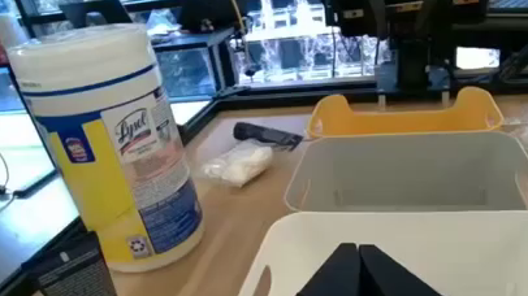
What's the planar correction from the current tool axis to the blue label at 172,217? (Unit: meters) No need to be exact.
The alignment correction needed for the blue label at 172,217 in the tool frame is 0.15 m to the left and 0.10 m down.
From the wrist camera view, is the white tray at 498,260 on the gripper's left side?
No
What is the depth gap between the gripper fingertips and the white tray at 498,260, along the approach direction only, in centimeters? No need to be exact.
About 16 cm along the axis.
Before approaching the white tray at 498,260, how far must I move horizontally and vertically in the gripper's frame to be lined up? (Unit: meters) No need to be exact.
Shift 0.12 m to the right and 0.09 m down.
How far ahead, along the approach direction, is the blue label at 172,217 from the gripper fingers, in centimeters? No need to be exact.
26 cm forward.
